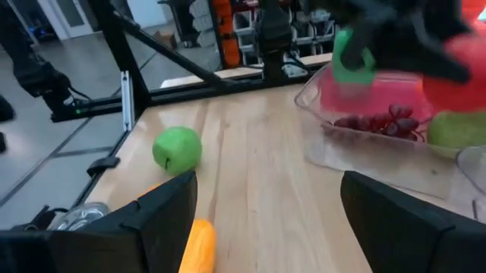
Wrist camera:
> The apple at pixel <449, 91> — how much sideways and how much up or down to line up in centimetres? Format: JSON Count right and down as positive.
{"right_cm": 19.2, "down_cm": -1.4}
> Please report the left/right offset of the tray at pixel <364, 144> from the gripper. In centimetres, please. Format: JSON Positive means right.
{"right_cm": 18.7}
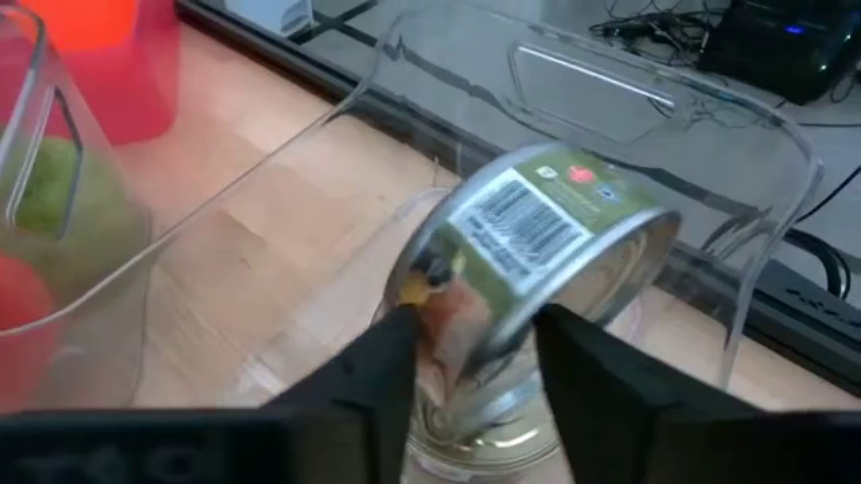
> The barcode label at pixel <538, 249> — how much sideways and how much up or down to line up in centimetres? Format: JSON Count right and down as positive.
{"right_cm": 1.2, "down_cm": -2.2}
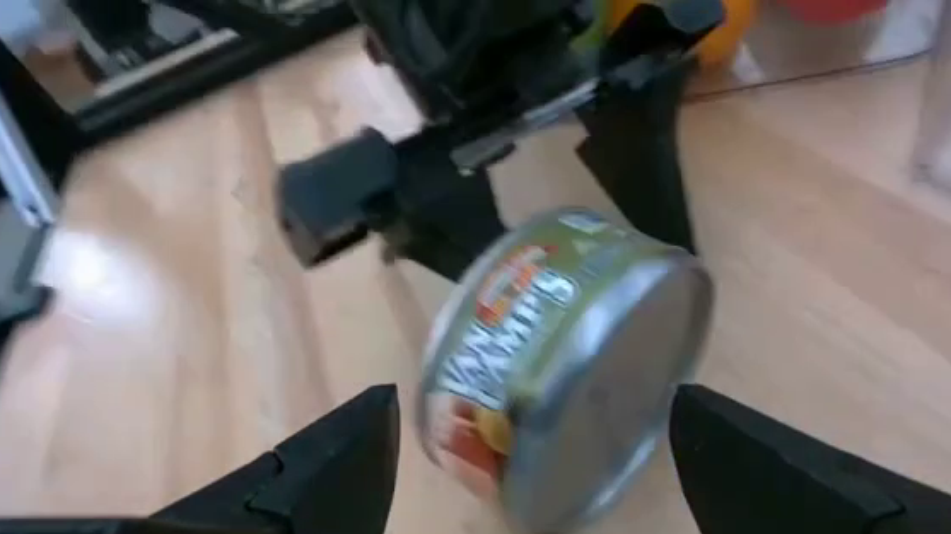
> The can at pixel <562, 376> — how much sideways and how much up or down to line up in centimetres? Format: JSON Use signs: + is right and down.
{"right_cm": 0.7, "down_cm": -0.2}
